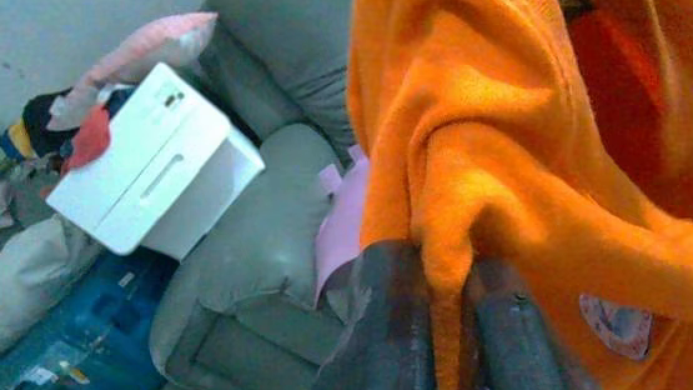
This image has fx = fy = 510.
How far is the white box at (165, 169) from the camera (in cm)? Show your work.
Actual size ≈ 33.4 cm
Opposite edges: (104, 244), (216, 109)
Apparent size = √((216 - 104)² + (244 - 109)²) = 175 px
Distance from the camera = focal length × actual size / apparent size = 510 × 33.4 / 175 = 97.3 cm
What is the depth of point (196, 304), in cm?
91.7
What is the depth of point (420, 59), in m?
0.10
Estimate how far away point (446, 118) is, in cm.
9.0
